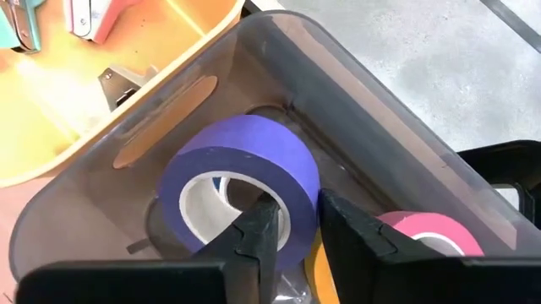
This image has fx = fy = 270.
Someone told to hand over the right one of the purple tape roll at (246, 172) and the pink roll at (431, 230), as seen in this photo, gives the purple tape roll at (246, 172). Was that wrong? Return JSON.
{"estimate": "yes"}
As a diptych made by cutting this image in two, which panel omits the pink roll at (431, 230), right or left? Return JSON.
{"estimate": "left"}
